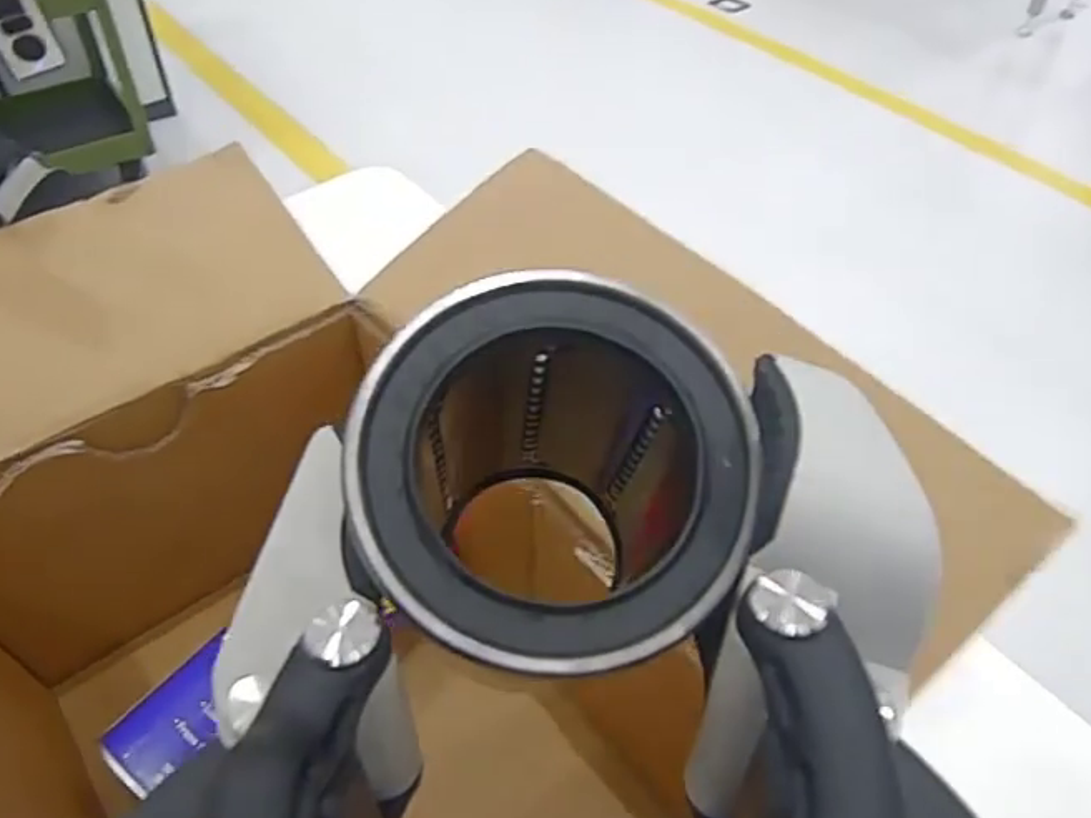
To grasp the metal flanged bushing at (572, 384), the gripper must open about 0.051 m.
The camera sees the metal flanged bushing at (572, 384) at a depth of 0.117 m.
